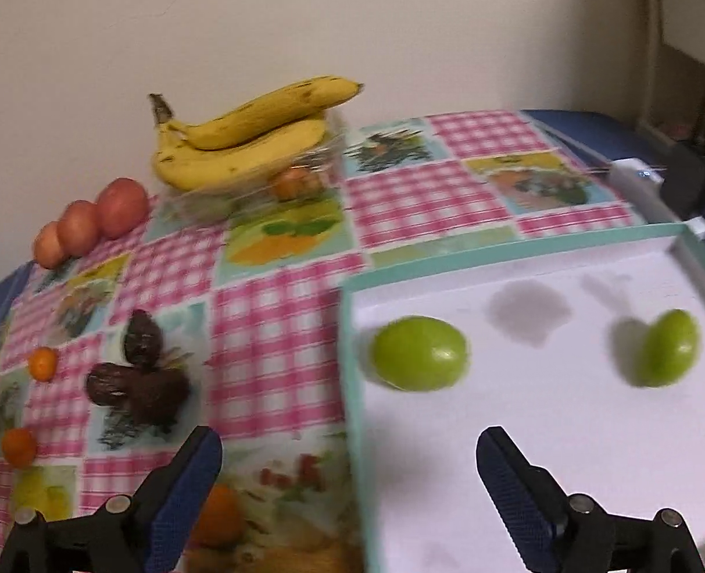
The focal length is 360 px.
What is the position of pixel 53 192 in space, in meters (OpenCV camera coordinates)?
(-0.469, -0.171, 0.406)

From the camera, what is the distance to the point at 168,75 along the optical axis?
349 mm

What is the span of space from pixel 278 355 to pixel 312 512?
0.335 feet

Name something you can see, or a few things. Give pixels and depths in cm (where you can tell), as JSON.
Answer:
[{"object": "white tray", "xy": [551, 399], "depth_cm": 16.7}, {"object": "black charger", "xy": [690, 181]}]

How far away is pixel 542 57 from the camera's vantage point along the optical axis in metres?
0.371

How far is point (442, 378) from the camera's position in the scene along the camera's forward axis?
0.566ft

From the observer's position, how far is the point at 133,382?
203mm

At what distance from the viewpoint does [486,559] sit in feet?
0.400

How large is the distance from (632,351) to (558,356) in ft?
0.186

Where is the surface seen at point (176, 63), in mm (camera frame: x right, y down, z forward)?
(-211, -286, 341)

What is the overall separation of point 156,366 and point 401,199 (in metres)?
0.242

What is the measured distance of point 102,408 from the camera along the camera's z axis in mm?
222

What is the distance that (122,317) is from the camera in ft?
0.913

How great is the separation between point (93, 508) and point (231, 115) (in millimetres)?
357

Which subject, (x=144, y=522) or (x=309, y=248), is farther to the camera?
(x=309, y=248)

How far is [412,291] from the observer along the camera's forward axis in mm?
225

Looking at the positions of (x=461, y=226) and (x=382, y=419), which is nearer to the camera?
(x=382, y=419)
